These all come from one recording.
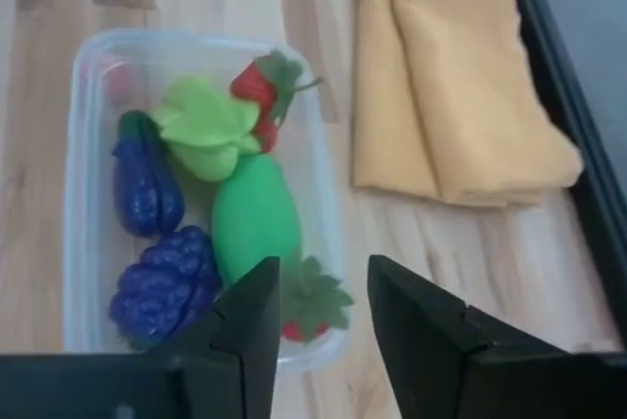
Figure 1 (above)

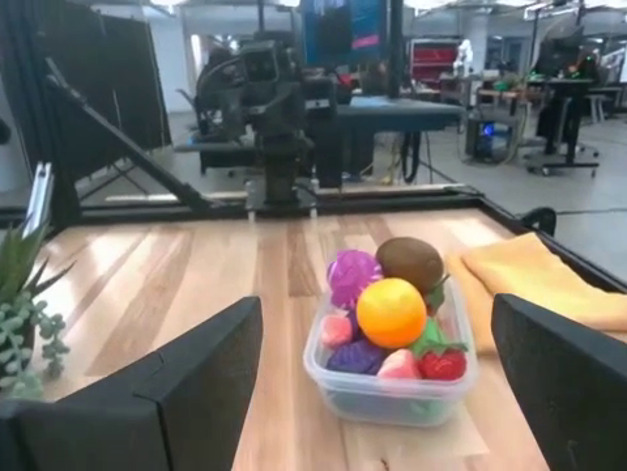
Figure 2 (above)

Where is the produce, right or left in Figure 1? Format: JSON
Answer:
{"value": "left"}
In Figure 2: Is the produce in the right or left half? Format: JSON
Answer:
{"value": "right"}
